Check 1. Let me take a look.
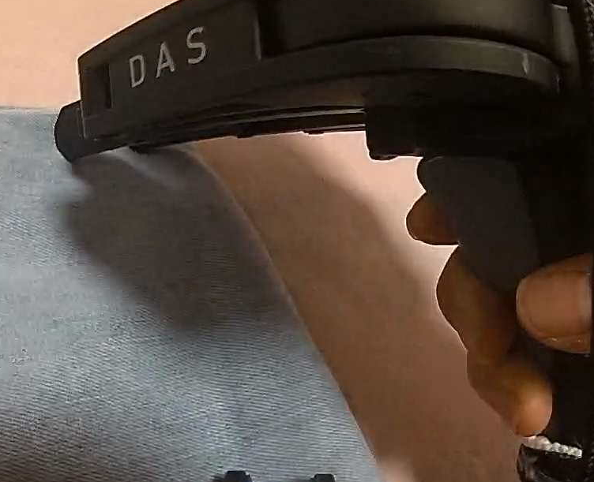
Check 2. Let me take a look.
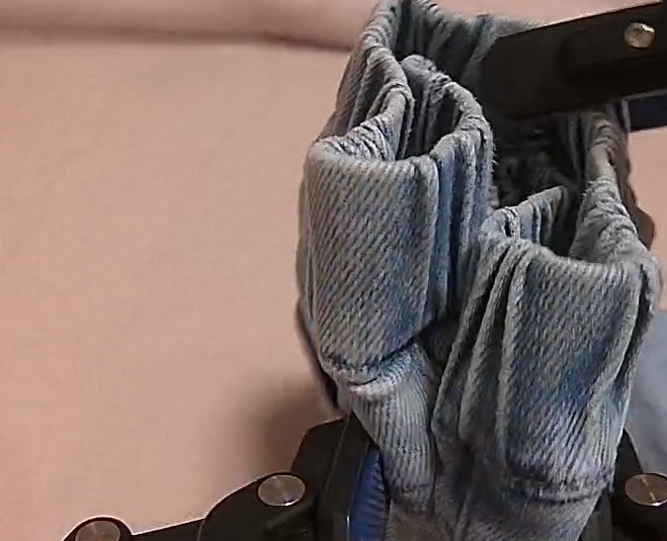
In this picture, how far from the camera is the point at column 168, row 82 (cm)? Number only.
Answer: 44.1
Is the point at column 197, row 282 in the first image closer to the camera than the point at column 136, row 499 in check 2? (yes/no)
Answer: Yes.
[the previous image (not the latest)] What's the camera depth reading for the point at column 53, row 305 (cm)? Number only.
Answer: 10.5
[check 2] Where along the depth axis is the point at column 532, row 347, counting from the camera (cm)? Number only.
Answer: 8.0
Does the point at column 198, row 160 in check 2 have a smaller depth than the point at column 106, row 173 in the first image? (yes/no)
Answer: No.
